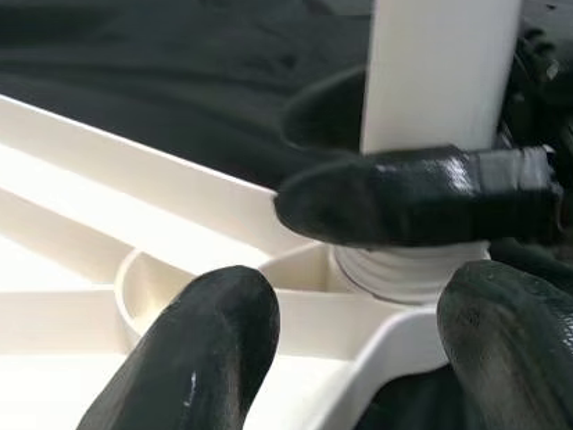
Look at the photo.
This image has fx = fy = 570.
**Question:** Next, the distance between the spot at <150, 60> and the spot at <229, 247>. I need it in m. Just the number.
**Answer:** 0.182

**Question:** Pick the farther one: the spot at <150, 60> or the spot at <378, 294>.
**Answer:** spot at <150, 60>

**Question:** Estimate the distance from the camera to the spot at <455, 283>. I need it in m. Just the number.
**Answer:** 0.095

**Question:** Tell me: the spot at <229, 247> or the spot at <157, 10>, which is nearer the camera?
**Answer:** spot at <229, 247>

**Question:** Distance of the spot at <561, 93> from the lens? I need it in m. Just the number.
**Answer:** 0.129

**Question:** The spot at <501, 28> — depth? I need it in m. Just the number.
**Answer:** 0.125

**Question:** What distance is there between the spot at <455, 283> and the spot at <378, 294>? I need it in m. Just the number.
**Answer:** 0.065

